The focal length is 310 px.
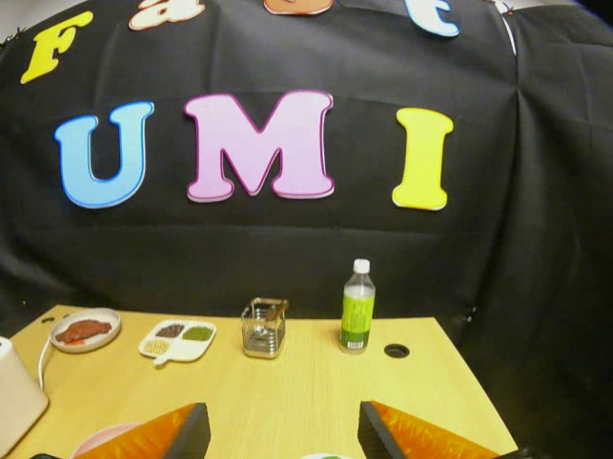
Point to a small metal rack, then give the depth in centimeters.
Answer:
(263, 327), 56.7 centimeters

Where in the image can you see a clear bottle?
[358, 305]

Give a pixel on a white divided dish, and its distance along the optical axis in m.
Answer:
(176,341), 0.600 m

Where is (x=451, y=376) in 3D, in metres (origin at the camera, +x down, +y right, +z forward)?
(0.317, 0.295, 0.503)

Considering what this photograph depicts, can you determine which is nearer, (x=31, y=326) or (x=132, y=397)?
(x=132, y=397)

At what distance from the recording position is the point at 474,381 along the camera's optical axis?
18.95 inches

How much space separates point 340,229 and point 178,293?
490 mm

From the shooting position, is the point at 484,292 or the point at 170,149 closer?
the point at 170,149

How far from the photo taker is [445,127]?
758 mm

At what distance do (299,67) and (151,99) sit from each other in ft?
1.288

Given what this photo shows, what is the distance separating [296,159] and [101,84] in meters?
0.641

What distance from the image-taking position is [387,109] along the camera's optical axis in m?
0.741

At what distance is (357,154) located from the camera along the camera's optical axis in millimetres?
760

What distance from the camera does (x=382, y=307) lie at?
0.849m

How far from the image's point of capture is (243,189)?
0.762m

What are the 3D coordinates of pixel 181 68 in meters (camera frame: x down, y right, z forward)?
(-0.513, -0.313, 0.681)

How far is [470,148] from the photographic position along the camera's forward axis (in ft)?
2.552

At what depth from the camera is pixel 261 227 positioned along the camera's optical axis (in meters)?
0.785

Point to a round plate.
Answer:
(87,329)

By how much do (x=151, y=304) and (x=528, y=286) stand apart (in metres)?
1.120

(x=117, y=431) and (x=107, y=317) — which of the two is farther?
(x=107, y=317)

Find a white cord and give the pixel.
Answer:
(41, 357)

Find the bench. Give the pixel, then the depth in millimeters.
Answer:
(289,391), 468 millimeters
